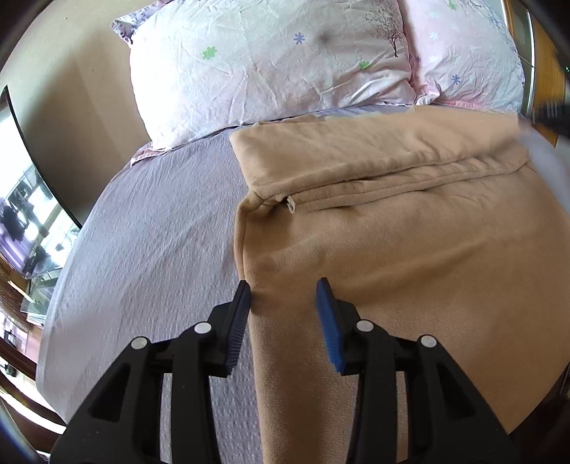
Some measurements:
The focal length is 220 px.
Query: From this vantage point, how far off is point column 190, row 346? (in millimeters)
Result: about 66 mm
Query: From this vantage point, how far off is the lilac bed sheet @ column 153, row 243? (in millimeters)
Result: about 187 mm
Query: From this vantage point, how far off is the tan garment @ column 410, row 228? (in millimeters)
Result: about 142 mm
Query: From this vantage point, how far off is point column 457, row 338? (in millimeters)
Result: about 88 mm
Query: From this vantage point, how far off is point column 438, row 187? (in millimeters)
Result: about 163 mm
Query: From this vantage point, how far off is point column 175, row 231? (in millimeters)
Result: about 193 mm
